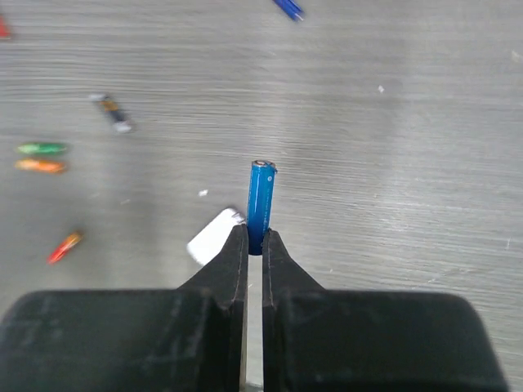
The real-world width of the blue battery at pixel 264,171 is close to 10 millimetres.
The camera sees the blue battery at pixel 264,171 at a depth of 134 millimetres.
